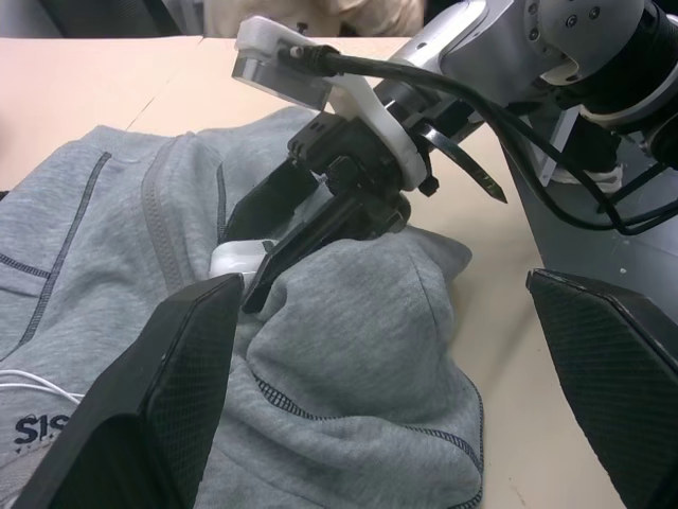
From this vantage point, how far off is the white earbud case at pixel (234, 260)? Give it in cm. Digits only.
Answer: 21.6
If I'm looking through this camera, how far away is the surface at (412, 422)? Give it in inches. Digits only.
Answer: 7.1
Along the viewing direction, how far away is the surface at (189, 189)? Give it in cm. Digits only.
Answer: 26.7
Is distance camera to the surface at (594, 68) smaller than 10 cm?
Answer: no
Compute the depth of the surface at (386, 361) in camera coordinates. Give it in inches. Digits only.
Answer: 7.0
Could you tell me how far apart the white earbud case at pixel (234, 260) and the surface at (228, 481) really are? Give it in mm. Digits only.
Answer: 103
